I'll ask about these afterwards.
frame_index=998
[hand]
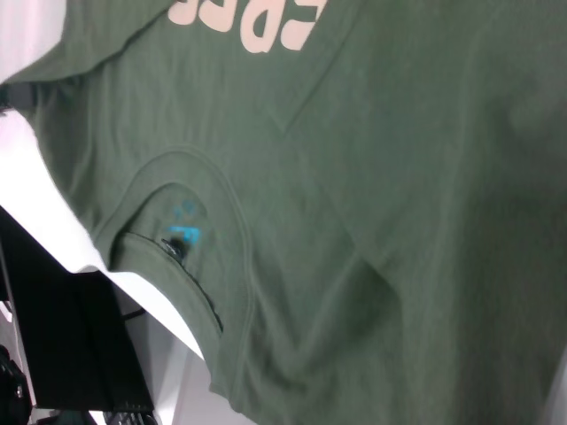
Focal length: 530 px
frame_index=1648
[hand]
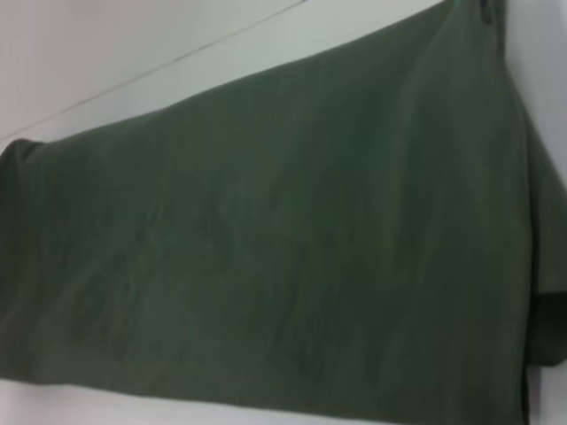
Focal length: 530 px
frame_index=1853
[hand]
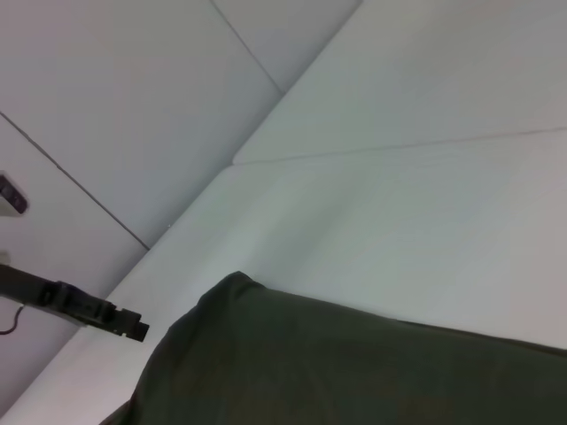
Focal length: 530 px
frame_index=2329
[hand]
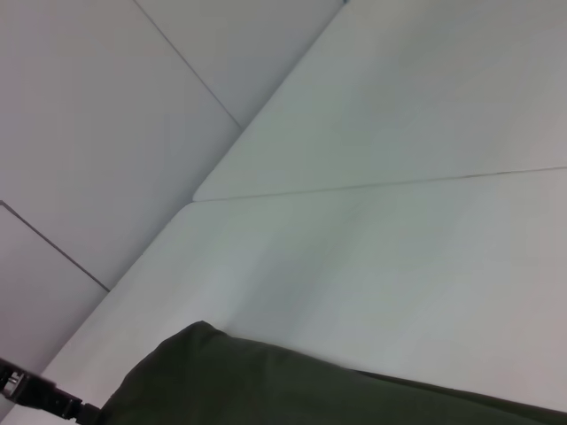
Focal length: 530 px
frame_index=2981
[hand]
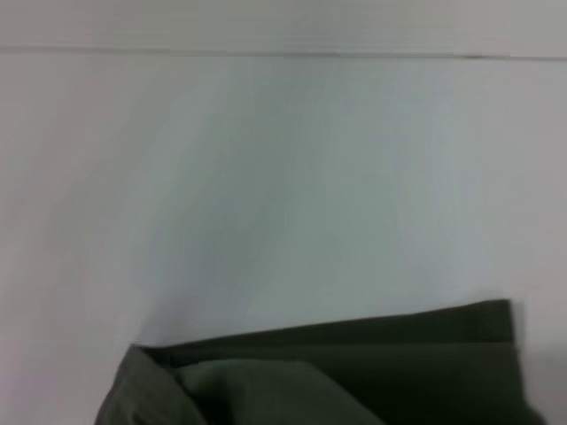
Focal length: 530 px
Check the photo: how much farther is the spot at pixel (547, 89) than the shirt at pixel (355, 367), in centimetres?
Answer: 4.5 cm
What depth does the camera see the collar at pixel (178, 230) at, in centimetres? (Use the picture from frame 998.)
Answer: 34.1 cm
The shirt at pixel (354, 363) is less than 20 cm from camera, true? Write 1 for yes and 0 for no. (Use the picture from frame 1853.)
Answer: 0
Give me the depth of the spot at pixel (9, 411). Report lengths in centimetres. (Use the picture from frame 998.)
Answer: 171.3 cm
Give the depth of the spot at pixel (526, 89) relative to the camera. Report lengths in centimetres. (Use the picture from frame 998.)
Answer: 16.0 cm
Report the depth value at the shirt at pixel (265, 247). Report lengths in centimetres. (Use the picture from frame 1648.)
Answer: 32.5 cm
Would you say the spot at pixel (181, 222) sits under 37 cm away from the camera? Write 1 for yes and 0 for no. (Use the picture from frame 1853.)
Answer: 0
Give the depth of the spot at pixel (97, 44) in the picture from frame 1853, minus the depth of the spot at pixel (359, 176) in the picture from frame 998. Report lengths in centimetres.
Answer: 60.9 cm
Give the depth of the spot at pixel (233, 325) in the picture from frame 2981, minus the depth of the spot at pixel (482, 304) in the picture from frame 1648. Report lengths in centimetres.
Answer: 11.5 cm
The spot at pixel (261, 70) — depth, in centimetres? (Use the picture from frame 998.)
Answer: 27.5 cm
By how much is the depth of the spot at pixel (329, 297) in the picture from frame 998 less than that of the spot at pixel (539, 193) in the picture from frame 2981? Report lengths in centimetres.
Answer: 8.1 cm
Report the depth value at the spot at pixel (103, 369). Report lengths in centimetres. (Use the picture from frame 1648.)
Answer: 37.2 cm
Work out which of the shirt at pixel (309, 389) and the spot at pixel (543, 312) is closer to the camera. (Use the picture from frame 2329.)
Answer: the spot at pixel (543, 312)
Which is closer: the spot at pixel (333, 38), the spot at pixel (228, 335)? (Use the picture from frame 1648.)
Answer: the spot at pixel (228, 335)
